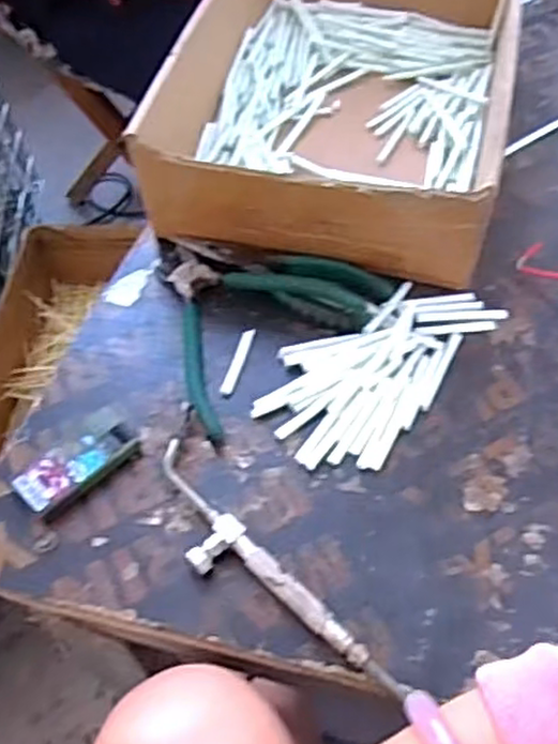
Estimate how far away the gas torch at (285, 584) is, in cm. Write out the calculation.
Opposite edges: (167, 446), (400, 703)
Actual size ≈ 18.1 cm
Apparent size = √((400 - 167)² + (703 - 446)²) = 347 px
Focal length ≈ 740 px
Depth = focal length × actual size / apparent size = 740 × 18.1 / 347 = 38.6 cm
